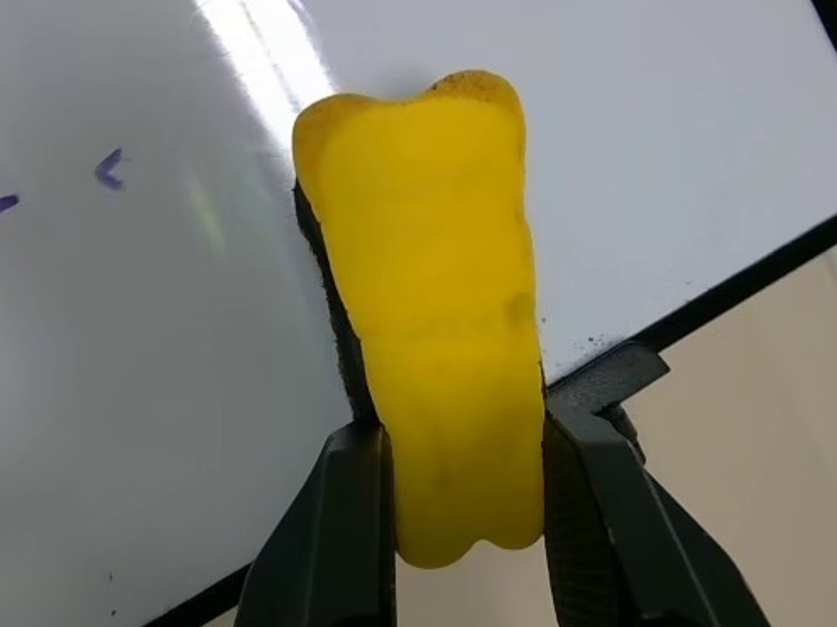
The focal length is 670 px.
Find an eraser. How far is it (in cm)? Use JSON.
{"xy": [438, 376], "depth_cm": 8.9}
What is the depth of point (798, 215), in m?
0.13
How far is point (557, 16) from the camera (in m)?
0.12
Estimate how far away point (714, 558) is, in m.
0.07
